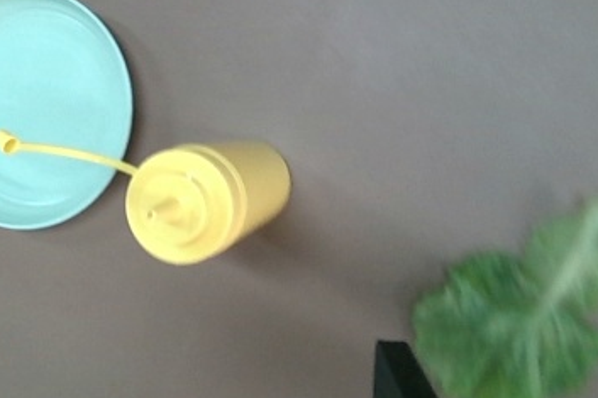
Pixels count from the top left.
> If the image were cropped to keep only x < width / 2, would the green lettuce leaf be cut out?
yes
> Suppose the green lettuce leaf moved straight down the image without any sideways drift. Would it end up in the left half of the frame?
no
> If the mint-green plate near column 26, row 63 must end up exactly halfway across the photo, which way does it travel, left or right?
right
